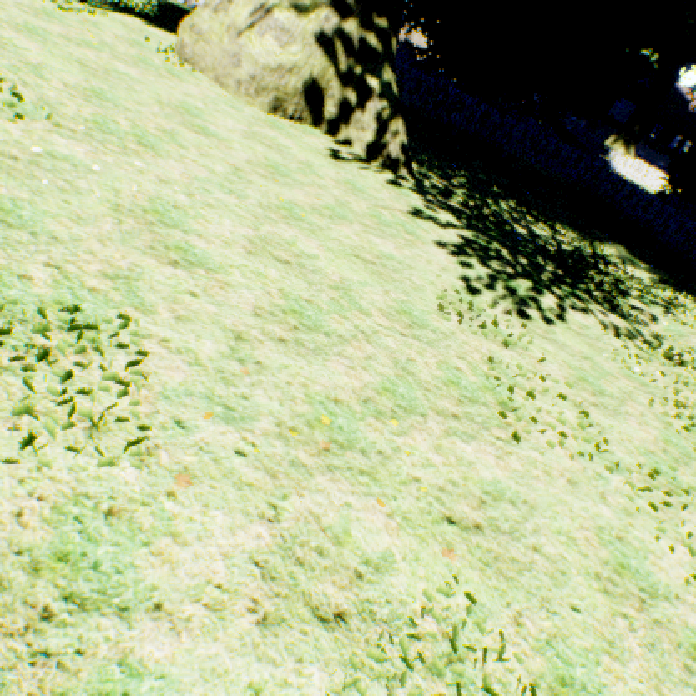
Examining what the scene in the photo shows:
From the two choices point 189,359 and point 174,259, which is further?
point 174,259

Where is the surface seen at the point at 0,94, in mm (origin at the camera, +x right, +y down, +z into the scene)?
(-4079, -3049, 6740)

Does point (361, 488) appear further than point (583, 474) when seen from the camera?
No

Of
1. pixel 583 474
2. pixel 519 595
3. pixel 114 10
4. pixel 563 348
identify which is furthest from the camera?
pixel 114 10

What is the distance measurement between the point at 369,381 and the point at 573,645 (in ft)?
8.46

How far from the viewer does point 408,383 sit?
5212 millimetres

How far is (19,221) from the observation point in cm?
492

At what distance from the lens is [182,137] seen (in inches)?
313

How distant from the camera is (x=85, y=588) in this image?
9.27ft

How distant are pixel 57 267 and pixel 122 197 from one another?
1608 millimetres

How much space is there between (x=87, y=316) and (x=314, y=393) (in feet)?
5.96

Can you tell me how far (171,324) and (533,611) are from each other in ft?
11.5

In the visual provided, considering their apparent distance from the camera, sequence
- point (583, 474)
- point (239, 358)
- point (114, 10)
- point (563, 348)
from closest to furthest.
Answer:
point (239, 358)
point (583, 474)
point (563, 348)
point (114, 10)

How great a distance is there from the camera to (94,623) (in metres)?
2.72

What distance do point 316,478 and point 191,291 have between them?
7.28 feet

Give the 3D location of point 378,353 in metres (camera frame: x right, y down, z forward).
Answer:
(0.33, 0.04, 5.43)

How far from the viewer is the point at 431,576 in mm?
3567

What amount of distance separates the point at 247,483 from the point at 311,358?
1.57 meters

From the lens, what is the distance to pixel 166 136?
7761 millimetres

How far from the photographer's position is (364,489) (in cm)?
394

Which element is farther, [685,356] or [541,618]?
[685,356]

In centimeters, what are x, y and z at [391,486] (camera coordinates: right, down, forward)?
(35, 103, 406)
